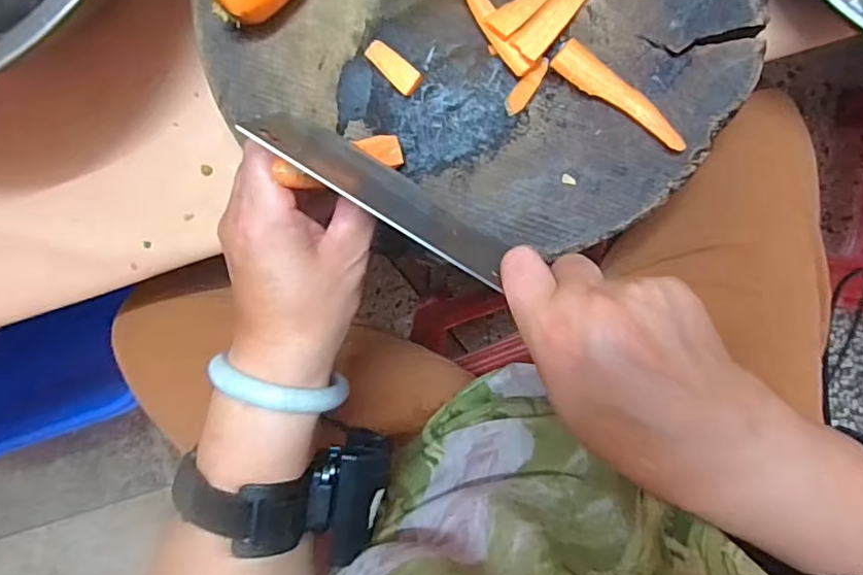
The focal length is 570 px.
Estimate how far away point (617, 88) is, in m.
0.352
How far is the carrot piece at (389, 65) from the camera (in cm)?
36.7
